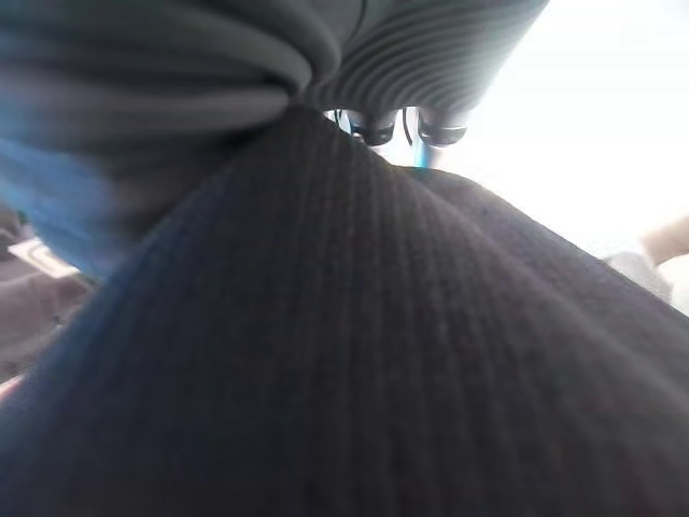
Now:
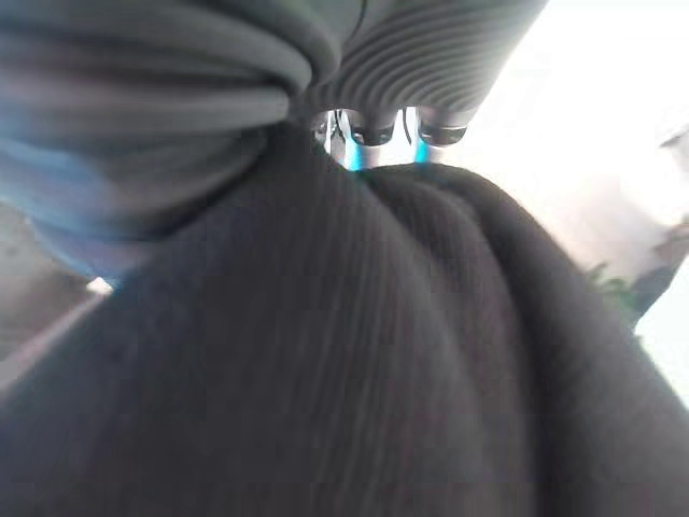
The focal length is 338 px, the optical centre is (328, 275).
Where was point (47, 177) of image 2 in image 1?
moved
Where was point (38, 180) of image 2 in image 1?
moved
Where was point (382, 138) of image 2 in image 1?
on the gripper
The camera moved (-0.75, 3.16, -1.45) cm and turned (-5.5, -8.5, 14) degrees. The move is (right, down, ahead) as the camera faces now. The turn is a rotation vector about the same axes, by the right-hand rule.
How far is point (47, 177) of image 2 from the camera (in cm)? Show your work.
In image 1: it moved, so can't triangulate
Depth ≈ 6.7 cm
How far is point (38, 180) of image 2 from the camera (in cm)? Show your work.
In image 1: it moved, so can't triangulate
Depth ≈ 6.7 cm
